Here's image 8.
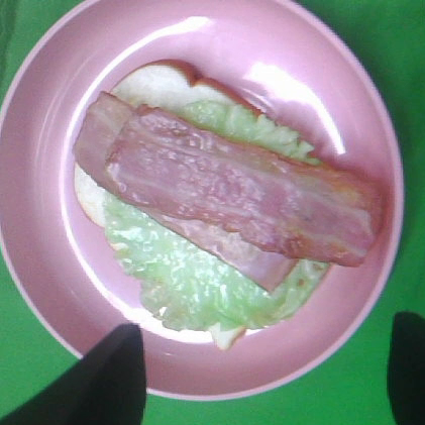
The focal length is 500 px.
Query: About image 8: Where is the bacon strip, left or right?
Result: Right.
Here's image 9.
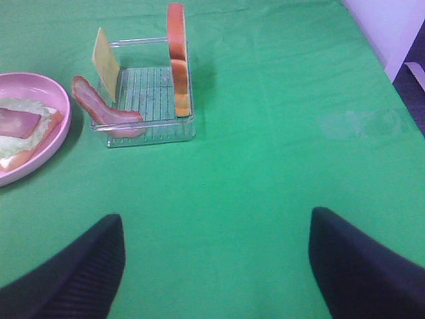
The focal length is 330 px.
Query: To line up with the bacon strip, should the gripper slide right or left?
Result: Left.
